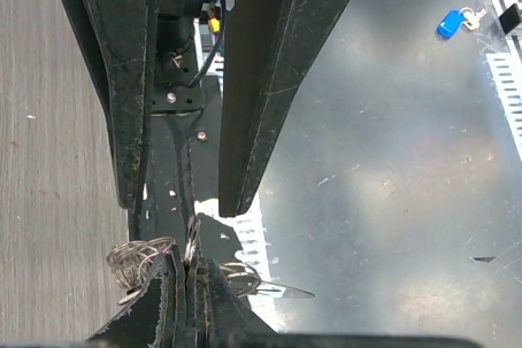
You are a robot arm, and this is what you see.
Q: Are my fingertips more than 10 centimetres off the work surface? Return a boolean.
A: true
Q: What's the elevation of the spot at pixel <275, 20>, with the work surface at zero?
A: Its height is 36.7 centimetres.
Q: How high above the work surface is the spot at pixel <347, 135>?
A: Its height is 0.0 centimetres.
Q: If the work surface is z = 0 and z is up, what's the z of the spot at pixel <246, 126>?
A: Its height is 34.4 centimetres.
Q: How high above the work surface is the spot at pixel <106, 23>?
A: Its height is 36.8 centimetres.
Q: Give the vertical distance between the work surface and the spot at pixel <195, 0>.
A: Its height is 11.6 centimetres.
